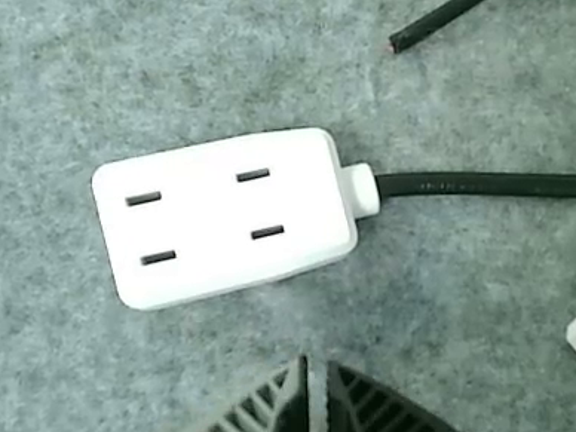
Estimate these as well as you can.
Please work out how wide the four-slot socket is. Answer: I'd say 3.0 cm.
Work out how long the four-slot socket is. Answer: Maybe 5.6 cm.
